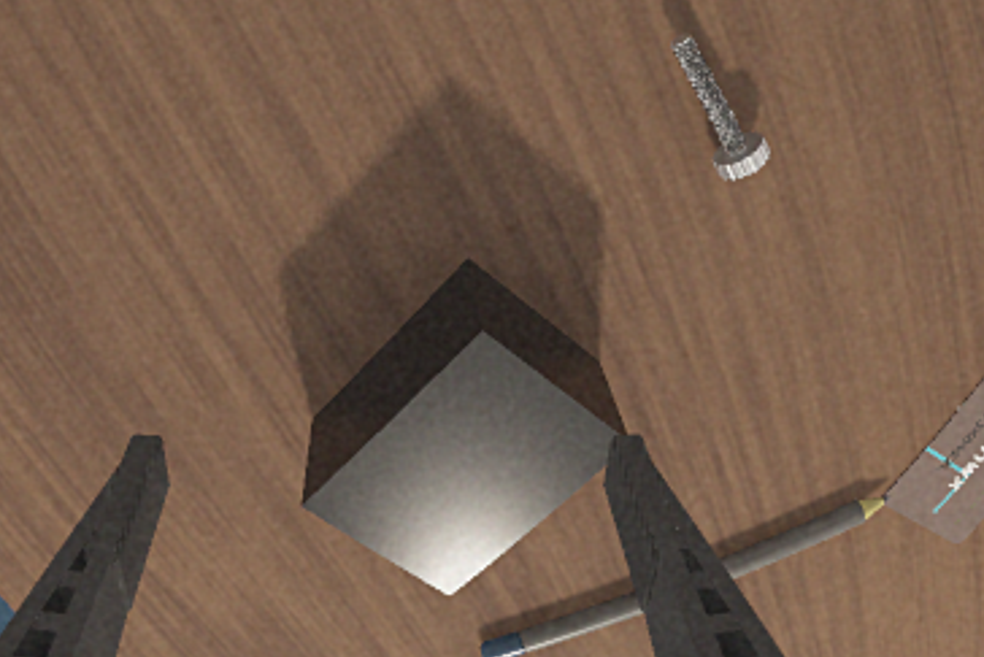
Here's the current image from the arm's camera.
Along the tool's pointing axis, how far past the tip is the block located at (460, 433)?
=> 5 cm from the fingertips.
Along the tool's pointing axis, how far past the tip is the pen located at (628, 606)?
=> 8 cm from the fingertips.
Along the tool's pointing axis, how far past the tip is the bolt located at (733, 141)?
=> 8 cm from the fingertips.
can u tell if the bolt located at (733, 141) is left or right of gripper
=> Going by the photo, right.
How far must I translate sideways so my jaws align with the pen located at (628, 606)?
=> It's 8 cm right.
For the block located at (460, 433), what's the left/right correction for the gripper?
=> Looks like 2 cm right.
